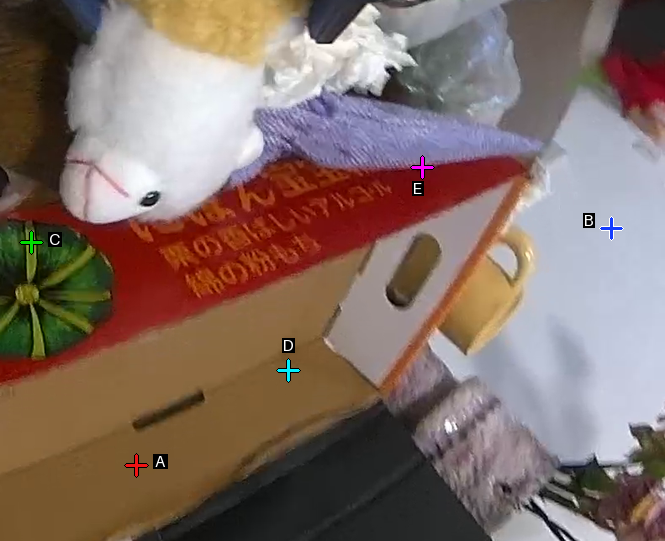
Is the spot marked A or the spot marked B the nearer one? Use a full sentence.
Of the spot marked A and the spot marked B, the lower depth value goes to the spot marked A.
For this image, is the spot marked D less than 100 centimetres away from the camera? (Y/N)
Y.
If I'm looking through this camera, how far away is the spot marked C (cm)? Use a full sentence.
The camera sees the spot marked C at a depth of 19.3 centimetres.
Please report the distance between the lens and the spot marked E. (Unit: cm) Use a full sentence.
The spot marked E appears at a camera distance of 31.0 centimetres.
